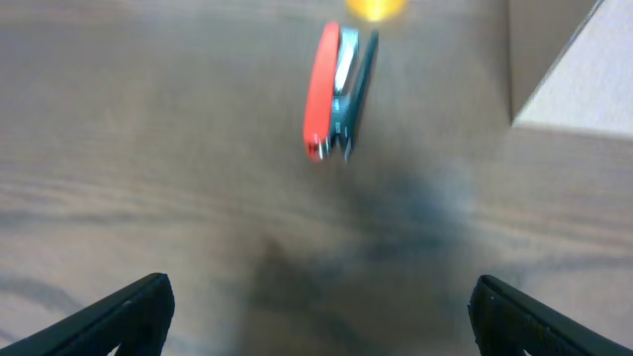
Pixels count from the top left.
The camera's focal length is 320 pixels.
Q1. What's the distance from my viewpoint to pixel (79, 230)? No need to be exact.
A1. ~20 centimetres

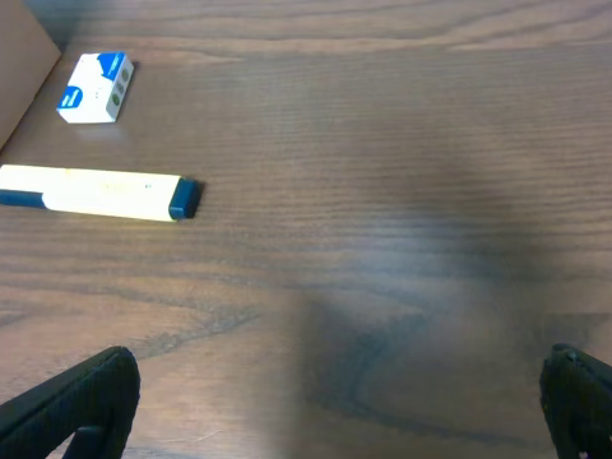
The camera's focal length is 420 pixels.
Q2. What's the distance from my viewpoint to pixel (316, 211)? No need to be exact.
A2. ~22 centimetres

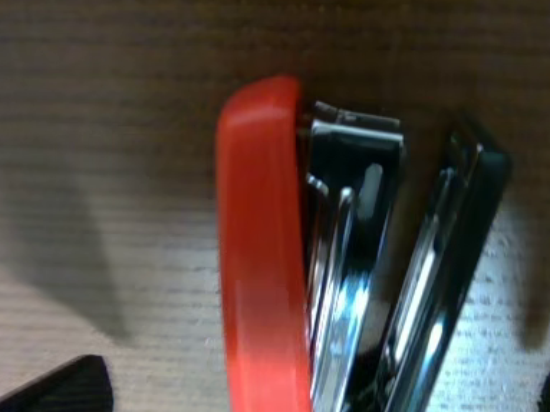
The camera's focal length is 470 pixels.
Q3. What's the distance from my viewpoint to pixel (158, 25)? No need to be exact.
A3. ~7 centimetres

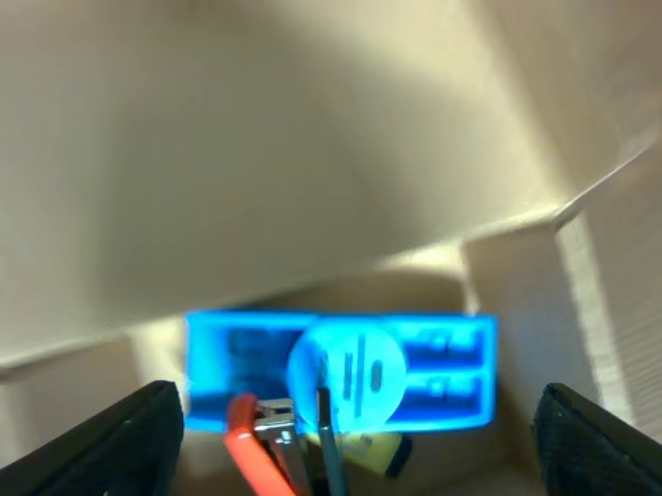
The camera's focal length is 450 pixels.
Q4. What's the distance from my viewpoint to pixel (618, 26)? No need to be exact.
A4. ~25 centimetres

